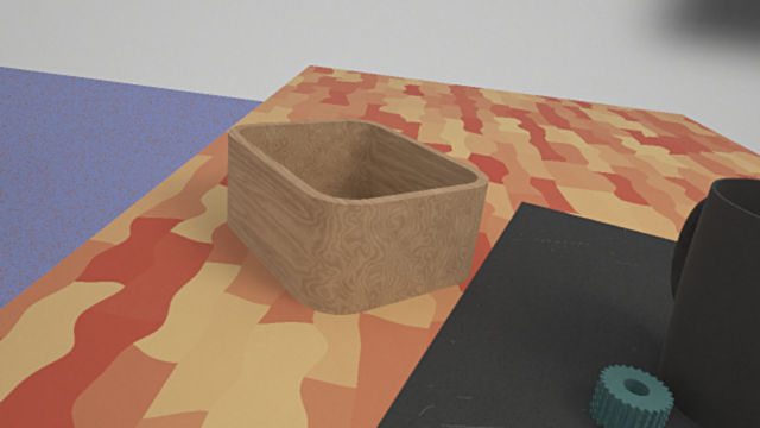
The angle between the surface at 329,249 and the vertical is 0°.
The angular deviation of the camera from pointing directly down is 67°.
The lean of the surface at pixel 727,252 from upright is 2°.
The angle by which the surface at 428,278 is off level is 90°.
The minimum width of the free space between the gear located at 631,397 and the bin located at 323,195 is 0.13 m.
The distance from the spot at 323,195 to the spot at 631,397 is 0.20 m.
